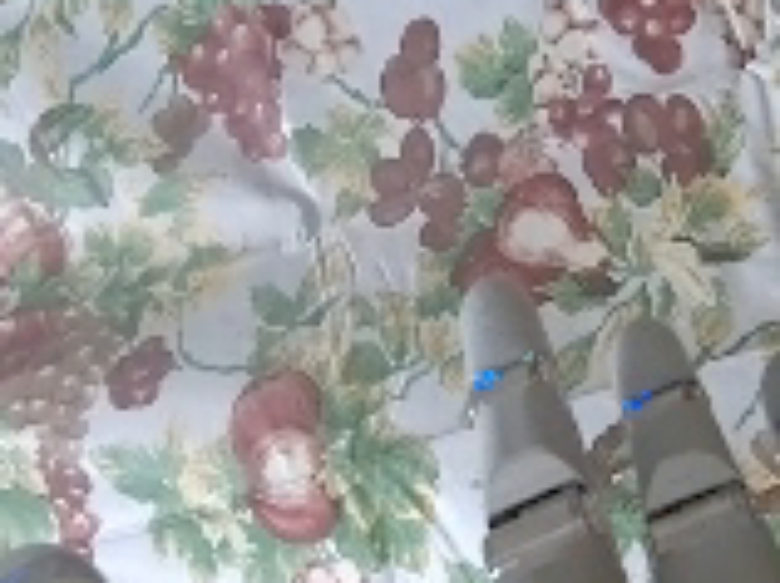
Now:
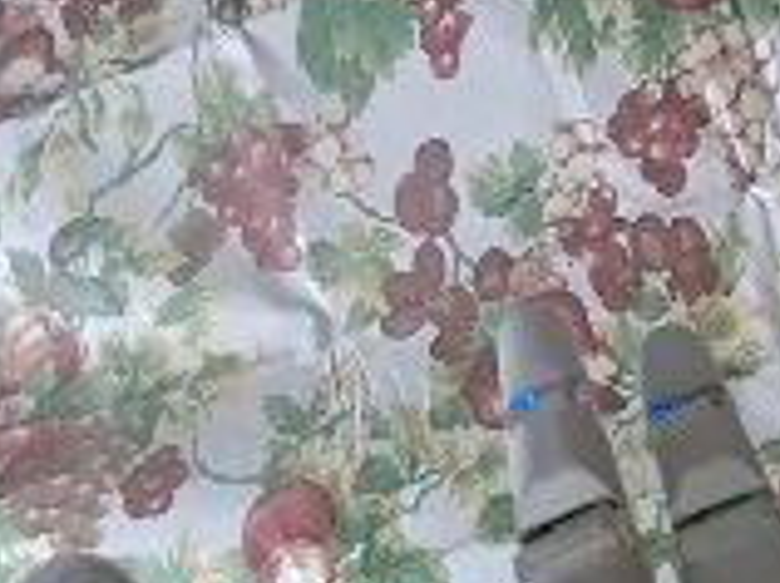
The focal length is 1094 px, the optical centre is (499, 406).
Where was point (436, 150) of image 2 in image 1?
[424, 30]
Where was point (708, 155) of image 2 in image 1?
[704, 31]
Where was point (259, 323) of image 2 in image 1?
[244, 213]
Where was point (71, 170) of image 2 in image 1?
[51, 56]
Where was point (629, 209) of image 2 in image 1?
[622, 90]
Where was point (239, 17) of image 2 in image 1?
out of view
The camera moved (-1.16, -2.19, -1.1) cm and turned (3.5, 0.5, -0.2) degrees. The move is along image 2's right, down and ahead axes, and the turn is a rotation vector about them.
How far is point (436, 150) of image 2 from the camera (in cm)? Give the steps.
In image 1: (424, 30)
Lens distortion: small, but non-square pixels can throw off triangulation
Depth ≈ 68.6 cm
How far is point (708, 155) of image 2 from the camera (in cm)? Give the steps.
In image 1: (704, 31)
Lens distortion: small, but non-square pixels can throw off triangulation
Depth ≈ 64.6 cm
